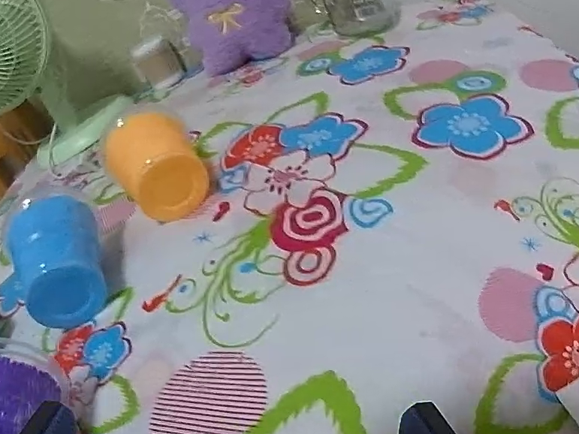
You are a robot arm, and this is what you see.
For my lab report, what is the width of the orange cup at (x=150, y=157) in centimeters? 5.8 centimeters
